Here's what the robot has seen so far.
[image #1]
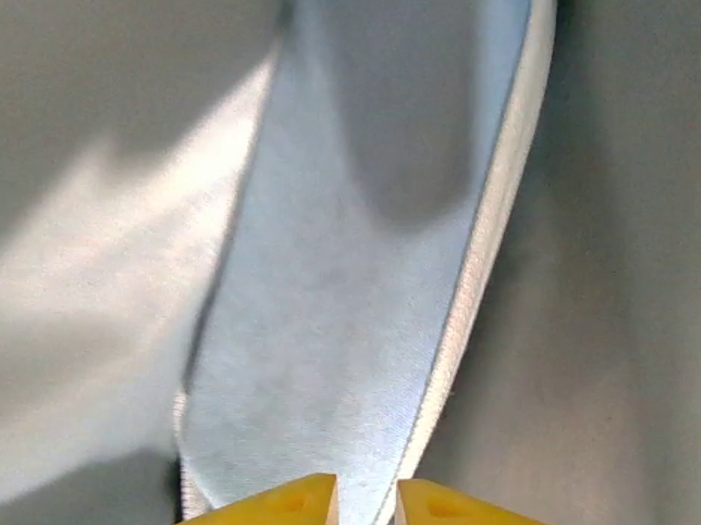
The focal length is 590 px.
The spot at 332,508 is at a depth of 8.1 cm.
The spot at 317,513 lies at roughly 7.6 cm from the camera.
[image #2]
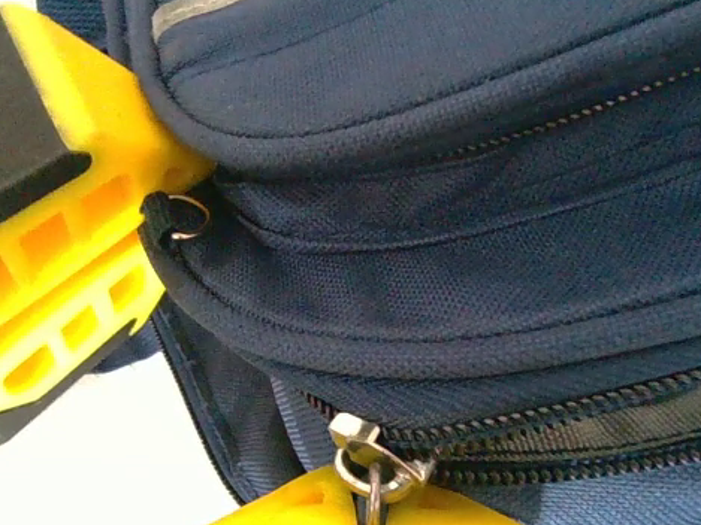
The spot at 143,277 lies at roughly 11.7 cm from the camera.
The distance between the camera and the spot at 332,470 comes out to 8.9 cm.
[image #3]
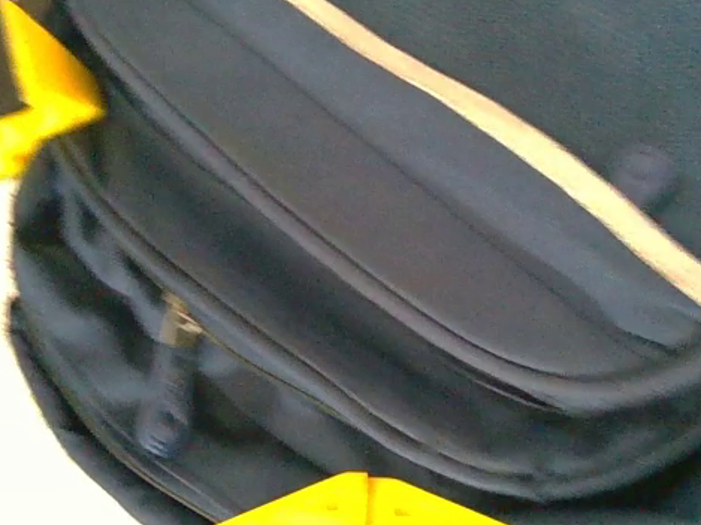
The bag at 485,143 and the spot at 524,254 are 3.1 cm apart.
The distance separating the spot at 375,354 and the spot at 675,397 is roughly 7.3 cm.
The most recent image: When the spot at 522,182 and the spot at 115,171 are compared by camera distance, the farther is the spot at 115,171.
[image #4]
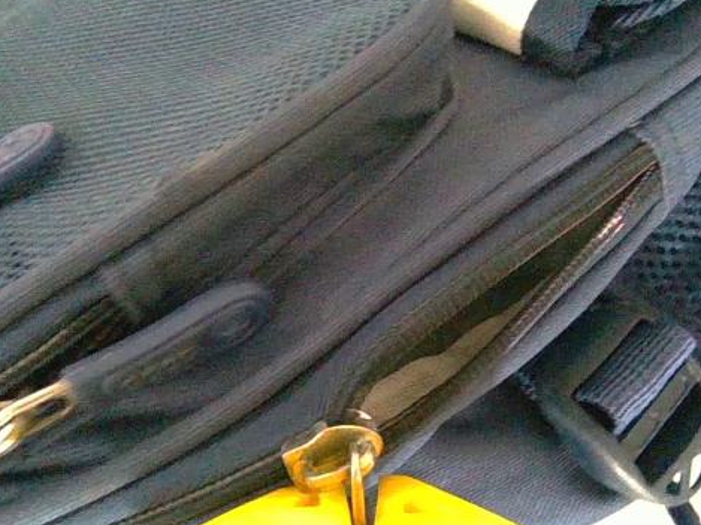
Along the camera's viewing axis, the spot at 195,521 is 8.8 cm out.
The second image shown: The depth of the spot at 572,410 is 7.5 cm.
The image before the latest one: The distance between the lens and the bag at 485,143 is 15.2 cm.
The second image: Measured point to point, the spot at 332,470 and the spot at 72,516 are 19.7 cm apart.
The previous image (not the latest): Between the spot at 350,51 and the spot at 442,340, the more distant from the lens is the spot at 350,51.
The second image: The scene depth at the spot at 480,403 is 7.6 cm.
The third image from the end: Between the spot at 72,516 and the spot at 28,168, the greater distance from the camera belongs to the spot at 72,516.
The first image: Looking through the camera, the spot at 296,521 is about 7.3 cm away.
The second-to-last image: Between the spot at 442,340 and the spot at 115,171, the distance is 11.5 cm.
